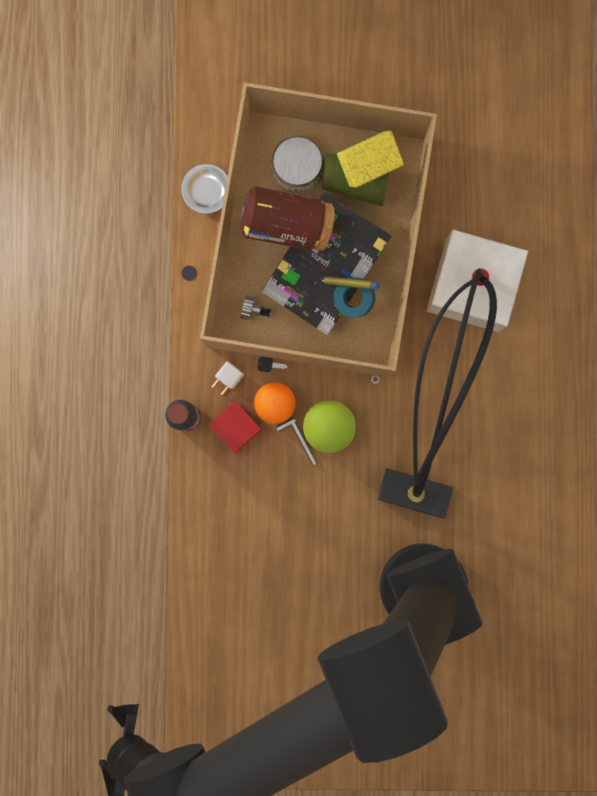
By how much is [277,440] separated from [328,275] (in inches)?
10.91

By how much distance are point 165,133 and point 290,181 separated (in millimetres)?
756

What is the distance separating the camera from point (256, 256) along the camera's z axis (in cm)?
172.5

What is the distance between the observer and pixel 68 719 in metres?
2.28

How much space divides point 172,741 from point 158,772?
41.9 cm

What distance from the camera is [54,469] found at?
2.31 m

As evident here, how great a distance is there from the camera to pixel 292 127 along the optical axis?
5.702ft

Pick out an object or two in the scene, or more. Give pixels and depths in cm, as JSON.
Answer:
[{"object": "book", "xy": [336, 260], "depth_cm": 166.7}]

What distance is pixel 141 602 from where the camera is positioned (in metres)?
2.29

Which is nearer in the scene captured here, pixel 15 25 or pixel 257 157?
pixel 257 157

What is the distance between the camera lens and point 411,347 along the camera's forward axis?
1.72 metres

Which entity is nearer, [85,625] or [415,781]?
[415,781]

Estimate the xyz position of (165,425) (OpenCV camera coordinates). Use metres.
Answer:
(-0.290, 0.060, 2.317)

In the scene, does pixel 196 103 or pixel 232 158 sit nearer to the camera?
pixel 232 158

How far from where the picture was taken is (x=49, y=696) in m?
2.28

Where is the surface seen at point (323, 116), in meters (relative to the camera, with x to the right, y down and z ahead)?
(0.041, -0.453, 1.703)

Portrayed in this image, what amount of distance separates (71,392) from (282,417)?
0.81 m

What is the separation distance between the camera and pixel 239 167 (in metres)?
1.71
